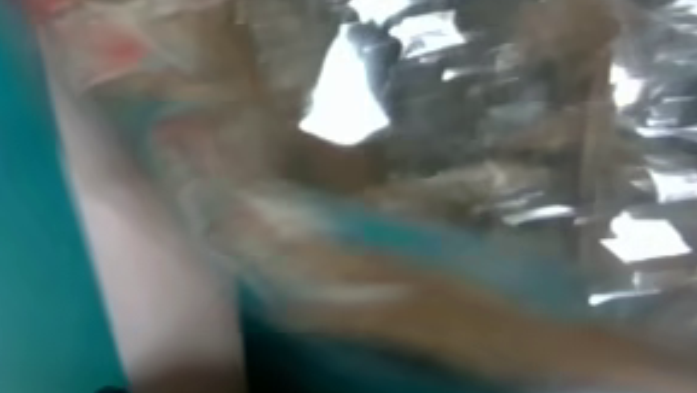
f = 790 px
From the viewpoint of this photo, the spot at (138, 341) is 9 centimetres away.
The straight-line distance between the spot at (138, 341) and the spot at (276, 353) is 2 centimetres.
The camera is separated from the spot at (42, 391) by 10 centimetres.
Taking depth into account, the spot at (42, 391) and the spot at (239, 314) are 3 centimetres apart.
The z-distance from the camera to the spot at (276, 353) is 10 centimetres.
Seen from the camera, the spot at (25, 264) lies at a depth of 9 centimetres.
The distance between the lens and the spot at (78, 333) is 10 centimetres.
